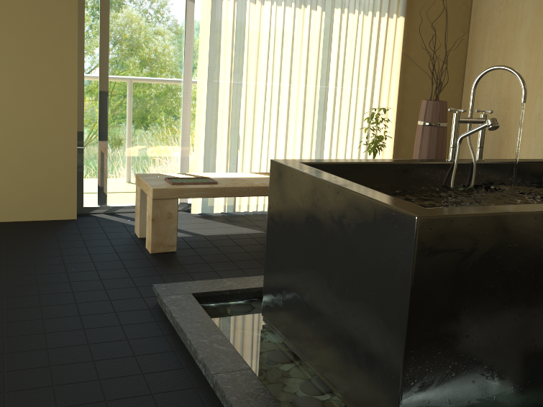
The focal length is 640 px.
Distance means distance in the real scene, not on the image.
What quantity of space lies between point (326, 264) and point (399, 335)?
1.55 feet

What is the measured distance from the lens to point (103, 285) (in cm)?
326

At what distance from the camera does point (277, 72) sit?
4.86m

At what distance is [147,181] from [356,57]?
212 centimetres

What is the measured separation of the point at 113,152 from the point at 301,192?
2645 mm

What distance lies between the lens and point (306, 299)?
2.43 m

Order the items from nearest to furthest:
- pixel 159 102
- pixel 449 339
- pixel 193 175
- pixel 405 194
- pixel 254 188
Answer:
pixel 449 339 < pixel 405 194 < pixel 254 188 < pixel 193 175 < pixel 159 102

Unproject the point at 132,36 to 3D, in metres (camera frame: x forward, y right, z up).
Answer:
(4.60, -1.01, 1.22)

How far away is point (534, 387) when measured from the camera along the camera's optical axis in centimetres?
208

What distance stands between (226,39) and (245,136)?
0.74m

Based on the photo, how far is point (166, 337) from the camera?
8.84 feet

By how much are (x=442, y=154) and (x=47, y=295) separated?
2.95 metres

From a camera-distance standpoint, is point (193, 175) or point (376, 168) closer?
point (376, 168)

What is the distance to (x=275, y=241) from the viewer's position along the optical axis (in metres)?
2.70

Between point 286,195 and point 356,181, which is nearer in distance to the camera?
point 286,195

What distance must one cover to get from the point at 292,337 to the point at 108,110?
2729mm

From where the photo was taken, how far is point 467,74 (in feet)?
18.2

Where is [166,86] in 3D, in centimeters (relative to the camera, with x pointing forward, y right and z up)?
(477, -79, 88)

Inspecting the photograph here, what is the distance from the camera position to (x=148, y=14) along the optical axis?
4610 millimetres

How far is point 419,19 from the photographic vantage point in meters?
5.29

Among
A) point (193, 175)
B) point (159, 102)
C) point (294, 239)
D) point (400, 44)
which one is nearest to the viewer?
point (294, 239)

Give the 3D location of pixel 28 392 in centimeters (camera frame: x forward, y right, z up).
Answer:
(220, -82, -64)

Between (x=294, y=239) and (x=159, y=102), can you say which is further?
(x=159, y=102)
